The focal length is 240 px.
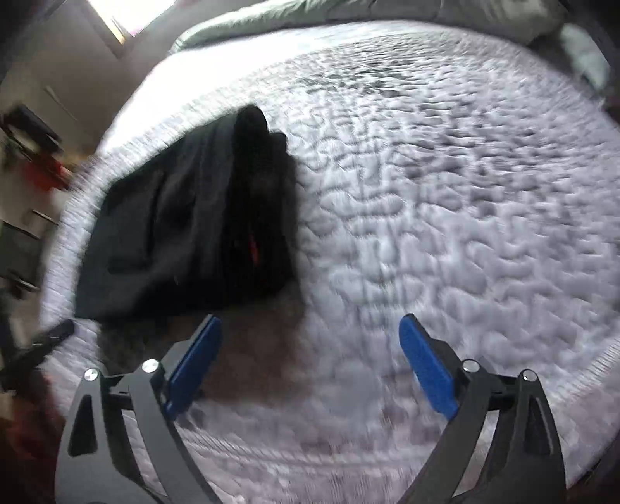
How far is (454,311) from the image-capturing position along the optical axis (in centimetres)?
13.9

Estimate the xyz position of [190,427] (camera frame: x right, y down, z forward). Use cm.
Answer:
(-11.1, 15.7, 15.4)

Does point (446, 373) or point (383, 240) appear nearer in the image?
point (446, 373)

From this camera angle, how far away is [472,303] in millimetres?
137

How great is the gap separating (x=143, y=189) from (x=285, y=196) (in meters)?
0.154

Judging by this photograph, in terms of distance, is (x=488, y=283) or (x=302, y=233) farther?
(x=302, y=233)

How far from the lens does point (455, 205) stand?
0.163 metres

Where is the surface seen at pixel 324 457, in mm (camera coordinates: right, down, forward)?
(9, 149, 128)

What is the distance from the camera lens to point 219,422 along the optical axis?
5.97 inches

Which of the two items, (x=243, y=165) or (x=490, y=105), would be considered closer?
(x=243, y=165)

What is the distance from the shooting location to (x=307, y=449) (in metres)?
0.133

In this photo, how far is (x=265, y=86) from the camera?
0.345 meters

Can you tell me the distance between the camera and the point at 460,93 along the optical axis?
0.694ft

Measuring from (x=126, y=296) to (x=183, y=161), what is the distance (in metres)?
0.131

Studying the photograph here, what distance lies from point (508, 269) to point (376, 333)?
4.52 inches

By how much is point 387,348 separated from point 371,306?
0.031 metres

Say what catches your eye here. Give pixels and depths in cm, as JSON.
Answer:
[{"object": "pants", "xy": [194, 233], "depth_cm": 15.1}]

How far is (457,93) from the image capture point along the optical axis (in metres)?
0.213
